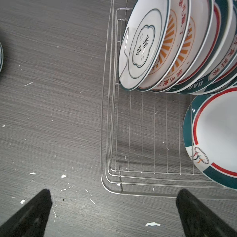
The straight-line distance between the gripper tips and the dish rack seen at <112, 143> is 23.6 cm.
